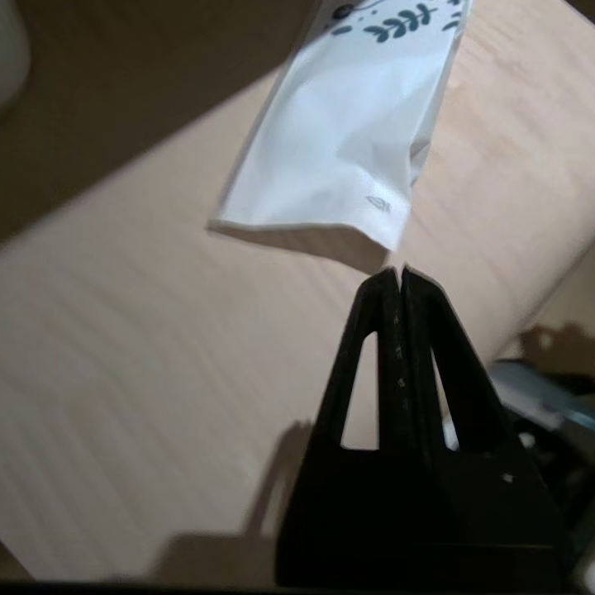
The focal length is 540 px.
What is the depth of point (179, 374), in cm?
23.9
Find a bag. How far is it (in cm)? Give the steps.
Position in the image: (337, 149)
Edge pixels: (274, 92), (430, 138)
Size in pixels = sqrt((430 - 274)**2 + (138 - 92)**2) = 163 px
Physical size ~ 9.3 cm
Depth = focal length * physical size / size in pixels = 540 * 9.3 / 163 = 30.8 cm
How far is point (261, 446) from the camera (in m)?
0.236
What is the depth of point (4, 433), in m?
0.217
